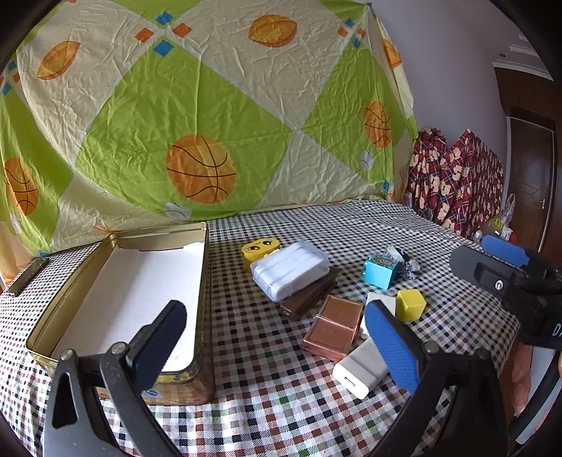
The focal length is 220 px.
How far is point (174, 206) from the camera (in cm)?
44.9
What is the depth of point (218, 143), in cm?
42.4
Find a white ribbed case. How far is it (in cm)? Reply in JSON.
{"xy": [290, 271], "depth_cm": 22.7}
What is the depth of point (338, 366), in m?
0.14
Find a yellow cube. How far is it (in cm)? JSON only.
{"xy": [409, 304], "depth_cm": 19.3}
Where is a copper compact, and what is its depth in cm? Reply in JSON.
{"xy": [334, 327], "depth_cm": 18.6}
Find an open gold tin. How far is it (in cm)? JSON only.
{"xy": [202, 281], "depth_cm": 20.4}
